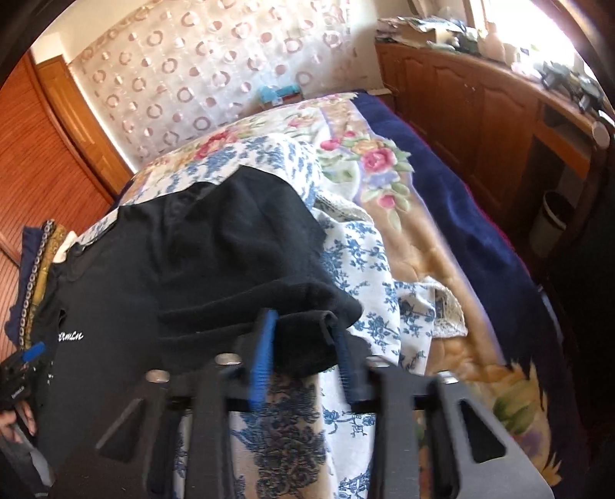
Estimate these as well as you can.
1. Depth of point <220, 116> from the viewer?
171 centimeters.
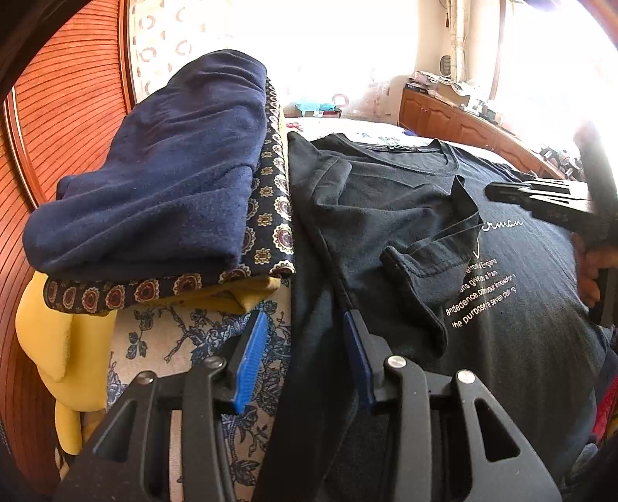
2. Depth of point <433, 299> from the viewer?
13 centimeters.
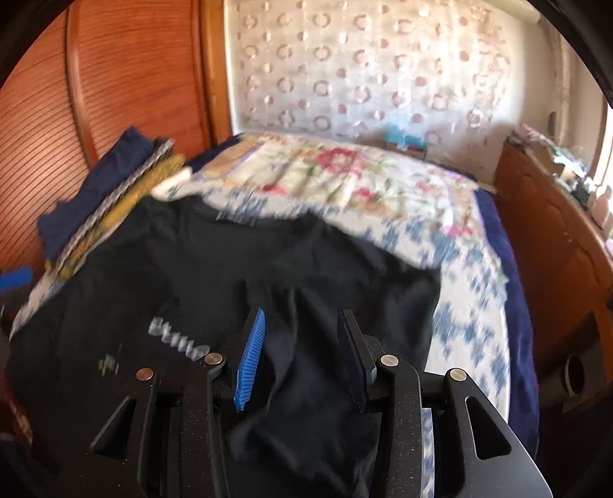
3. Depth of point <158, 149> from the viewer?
34 centimeters.
